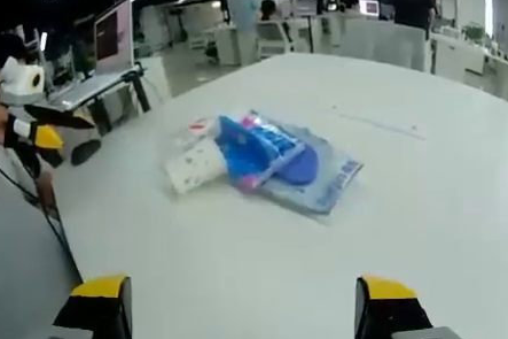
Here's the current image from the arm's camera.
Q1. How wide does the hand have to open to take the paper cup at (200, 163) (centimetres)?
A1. 5.3cm.

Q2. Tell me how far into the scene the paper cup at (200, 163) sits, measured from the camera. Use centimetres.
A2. 34.8cm.

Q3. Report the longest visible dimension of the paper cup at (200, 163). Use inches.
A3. 3.2in.

